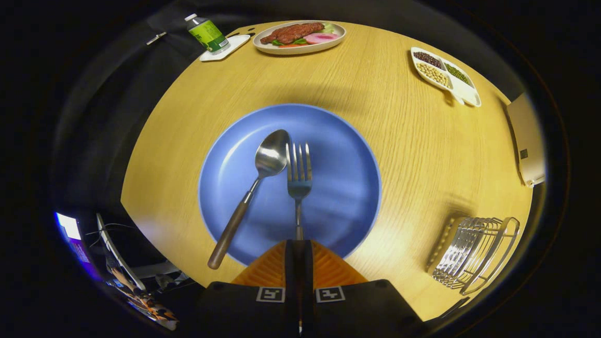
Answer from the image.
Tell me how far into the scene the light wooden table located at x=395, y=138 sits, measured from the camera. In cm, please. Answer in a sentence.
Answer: The distance from the camera to the light wooden table located at x=395, y=138 is 18.1 centimeters.
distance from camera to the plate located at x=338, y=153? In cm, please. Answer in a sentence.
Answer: Looking through the camera, the plate located at x=338, y=153 is about 18.2 centimeters away.
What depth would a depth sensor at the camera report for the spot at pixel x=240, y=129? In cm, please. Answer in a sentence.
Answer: From the viewpoint of this photo, the spot at pixel x=240, y=129 is 19.8 centimeters away.
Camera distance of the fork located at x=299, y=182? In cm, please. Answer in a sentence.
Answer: Along the camera's viewing axis, the fork located at x=299, y=182 is 17.8 centimeters out.
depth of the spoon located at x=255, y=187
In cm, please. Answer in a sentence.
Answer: From the lens, the spoon located at x=255, y=187 is about 18.9 centimeters away.
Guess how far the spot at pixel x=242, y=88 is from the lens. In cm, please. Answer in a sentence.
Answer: From the viewpoint of this photo, the spot at pixel x=242, y=88 is 25.0 centimeters away.
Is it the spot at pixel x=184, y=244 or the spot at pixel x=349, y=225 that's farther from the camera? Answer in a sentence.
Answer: Ranking the spot at pixel x=184, y=244 and the spot at pixel x=349, y=225 by depth, the farther comes out as the spot at pixel x=184, y=244.
